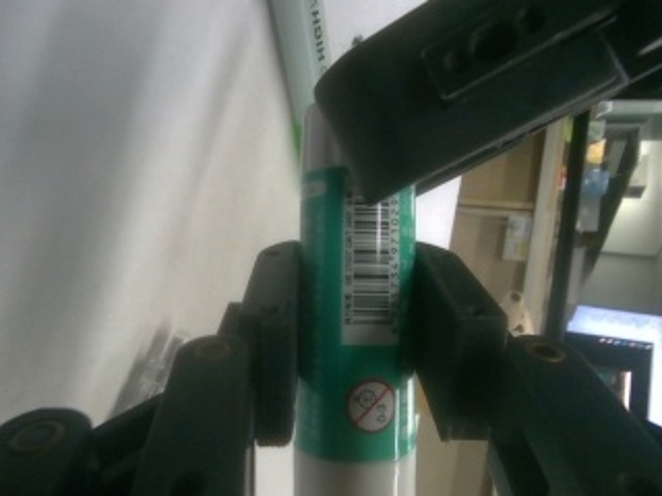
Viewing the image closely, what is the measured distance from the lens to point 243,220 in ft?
0.580

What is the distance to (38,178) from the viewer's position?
10.4cm

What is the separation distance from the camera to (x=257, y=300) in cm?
7.0

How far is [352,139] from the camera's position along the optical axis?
60 mm

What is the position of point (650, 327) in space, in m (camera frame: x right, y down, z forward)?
(1.530, 0.382, 2.201)

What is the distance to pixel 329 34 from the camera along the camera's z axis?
220mm

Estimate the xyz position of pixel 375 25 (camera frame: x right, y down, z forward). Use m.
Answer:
(0.026, -0.132, 0.267)

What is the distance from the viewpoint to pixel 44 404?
0.111m

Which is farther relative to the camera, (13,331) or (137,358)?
(137,358)

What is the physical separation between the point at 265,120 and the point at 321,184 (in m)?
0.114

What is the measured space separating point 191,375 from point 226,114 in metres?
0.123

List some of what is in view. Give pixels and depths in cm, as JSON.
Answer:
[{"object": "green stick", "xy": [356, 311], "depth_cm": 7.5}]

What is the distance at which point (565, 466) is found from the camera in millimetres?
46

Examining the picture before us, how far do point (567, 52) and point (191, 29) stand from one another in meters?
0.119

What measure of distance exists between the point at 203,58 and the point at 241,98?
2.2 centimetres

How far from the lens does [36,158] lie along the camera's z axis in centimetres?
10.3

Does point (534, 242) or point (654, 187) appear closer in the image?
point (534, 242)

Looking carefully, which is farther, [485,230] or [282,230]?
[485,230]
